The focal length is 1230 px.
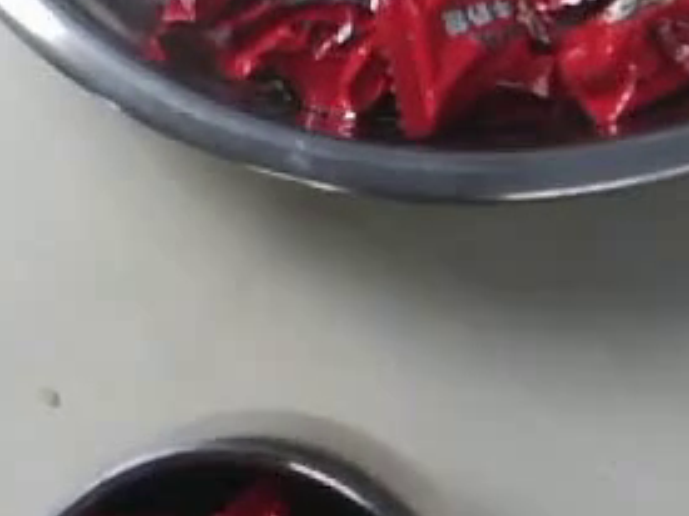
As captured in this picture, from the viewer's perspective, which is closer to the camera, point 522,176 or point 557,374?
point 522,176

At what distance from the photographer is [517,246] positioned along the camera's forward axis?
235 millimetres

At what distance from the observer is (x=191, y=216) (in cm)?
24.0

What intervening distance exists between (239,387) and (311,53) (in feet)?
0.21

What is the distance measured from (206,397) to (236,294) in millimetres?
21

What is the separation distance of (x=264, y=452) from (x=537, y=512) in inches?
3.37

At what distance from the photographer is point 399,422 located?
23.2cm

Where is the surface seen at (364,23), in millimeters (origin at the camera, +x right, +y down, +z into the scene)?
(3, -39, 210)

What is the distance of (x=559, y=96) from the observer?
218mm

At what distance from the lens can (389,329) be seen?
0.23 metres

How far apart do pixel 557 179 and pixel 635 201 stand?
5.2cm

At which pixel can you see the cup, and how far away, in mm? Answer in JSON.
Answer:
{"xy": [251, 449], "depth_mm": 159}

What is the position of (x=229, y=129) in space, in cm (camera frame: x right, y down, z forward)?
(-1.8, -2.0, 19.4)

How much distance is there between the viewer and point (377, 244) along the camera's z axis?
237mm

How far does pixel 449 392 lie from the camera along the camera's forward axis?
0.23m

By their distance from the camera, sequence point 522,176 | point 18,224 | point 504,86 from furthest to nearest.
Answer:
1. point 18,224
2. point 504,86
3. point 522,176

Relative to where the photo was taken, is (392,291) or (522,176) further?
(392,291)

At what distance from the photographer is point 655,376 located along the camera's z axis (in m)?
0.23
